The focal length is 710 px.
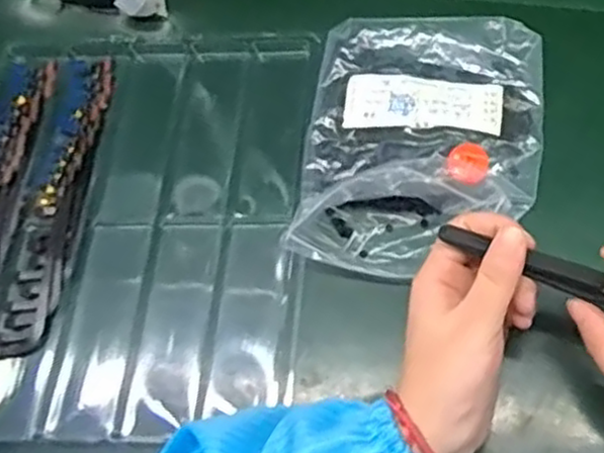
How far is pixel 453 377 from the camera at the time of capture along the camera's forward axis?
31.4cm

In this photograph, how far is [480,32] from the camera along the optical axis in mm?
444

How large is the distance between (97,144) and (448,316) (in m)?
0.271

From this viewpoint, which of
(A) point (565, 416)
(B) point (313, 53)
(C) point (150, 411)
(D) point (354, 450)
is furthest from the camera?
(B) point (313, 53)

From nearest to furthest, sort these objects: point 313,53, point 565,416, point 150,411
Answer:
point 565,416
point 150,411
point 313,53

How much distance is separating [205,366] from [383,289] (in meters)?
0.106

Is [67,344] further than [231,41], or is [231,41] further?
[231,41]

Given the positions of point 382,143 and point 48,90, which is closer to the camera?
point 382,143

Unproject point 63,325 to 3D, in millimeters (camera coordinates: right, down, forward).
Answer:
(-131, 55, 449)

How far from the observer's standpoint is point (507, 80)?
0.432 meters

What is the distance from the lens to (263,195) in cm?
44.7

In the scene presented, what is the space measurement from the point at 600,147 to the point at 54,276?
335 mm

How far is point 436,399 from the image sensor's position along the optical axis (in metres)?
0.319

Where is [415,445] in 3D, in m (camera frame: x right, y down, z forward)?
(0.052, 0.098, 0.321)

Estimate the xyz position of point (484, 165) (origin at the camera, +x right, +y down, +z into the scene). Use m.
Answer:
(0.108, -0.036, 0.411)

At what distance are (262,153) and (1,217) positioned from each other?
16.1 cm

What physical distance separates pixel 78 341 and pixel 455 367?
0.757ft

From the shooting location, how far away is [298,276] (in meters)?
0.423

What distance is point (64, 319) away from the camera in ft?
1.473

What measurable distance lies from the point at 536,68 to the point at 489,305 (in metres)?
0.195

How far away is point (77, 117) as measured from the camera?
50.1 centimetres

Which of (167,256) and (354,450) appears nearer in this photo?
(354,450)

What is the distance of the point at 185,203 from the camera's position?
1.495 feet
